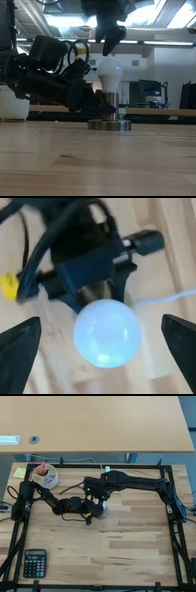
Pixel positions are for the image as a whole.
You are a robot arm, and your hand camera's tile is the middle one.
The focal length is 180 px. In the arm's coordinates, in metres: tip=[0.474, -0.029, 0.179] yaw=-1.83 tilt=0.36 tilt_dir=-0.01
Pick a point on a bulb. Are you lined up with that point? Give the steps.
Bulb: at (107, 335)
Going straight down, the gripper lands at: (102, 315)
Offset right in the picture ≈ 0.005 m
Offset up in the picture ≈ -0.018 m
Picture right, in the arm's axes = (cos(yaw), sin(yaw)) = (cos(-1.83), sin(-1.83)) = (-0.256, -0.967)
Picture up, in the arm's axes = (-sin(yaw), cos(yaw)) = (0.967, -0.256)
Move = offset right × picture right + offset up × picture up = 0.005 × (-0.256, -0.967) + (-0.018) × (0.967, -0.256) = (-0.019, 0.000) m
Target = tip + move = (0.474, -0.029) + (-0.019, 0.000) = (0.455, -0.029) m
Distance to move = √((-0.019)² + 0.000²) = 0.019 m
Lined up (within 0.02 m)? 0.019 < 0.02, so yes
